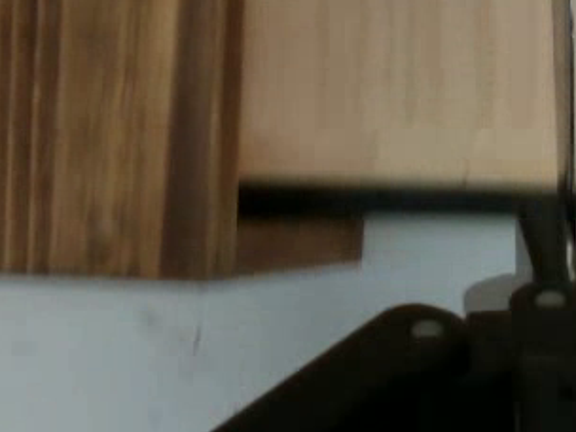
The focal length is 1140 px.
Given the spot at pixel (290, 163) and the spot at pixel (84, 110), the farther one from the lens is the spot at pixel (290, 163).
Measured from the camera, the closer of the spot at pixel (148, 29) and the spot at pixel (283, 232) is the spot at pixel (148, 29).
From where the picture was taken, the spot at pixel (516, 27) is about 15.8 inches away.
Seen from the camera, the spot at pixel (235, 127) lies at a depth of 13.1 inches.
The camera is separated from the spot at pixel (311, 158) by 16.9 inches.
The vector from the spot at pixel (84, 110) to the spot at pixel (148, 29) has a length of 1.2 inches.
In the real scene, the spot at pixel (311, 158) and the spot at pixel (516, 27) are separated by 3.5 inches, point to point.
